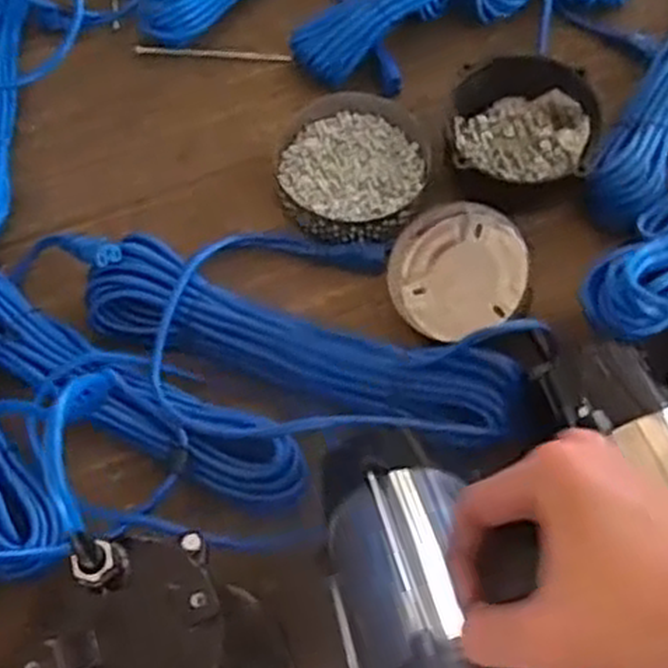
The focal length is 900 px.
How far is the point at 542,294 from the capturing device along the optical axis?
77.6 centimetres

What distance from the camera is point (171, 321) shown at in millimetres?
698

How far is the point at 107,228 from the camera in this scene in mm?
787

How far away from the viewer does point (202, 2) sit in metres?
0.848

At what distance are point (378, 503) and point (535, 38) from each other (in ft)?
1.793

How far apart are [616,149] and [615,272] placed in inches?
7.79

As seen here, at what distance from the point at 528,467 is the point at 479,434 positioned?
29.7 cm

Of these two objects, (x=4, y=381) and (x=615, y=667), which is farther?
(x=4, y=381)

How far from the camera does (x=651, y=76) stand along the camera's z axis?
82.4 centimetres

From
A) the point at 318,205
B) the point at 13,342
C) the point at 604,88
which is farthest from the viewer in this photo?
the point at 604,88

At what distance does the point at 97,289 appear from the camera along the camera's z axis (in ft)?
2.362

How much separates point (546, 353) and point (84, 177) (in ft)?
1.446

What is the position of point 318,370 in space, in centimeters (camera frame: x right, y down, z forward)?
(-1.3, 2.7, 70.0)

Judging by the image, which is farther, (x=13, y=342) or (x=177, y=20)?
(x=177, y=20)

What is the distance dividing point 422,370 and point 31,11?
55.0cm

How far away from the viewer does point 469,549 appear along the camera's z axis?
0.390 metres

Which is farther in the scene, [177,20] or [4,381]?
[177,20]

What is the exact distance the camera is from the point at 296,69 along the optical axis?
2.819 ft

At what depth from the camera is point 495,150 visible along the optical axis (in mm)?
801

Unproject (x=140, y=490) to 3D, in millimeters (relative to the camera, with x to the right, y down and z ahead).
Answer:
(-146, 117, 685)

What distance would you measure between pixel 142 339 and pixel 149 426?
0.258 feet

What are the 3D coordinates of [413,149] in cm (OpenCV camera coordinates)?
(7.1, -16.6, 79.9)

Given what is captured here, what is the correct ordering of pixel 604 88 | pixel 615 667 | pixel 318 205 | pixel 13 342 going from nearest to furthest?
pixel 615 667 → pixel 13 342 → pixel 318 205 → pixel 604 88
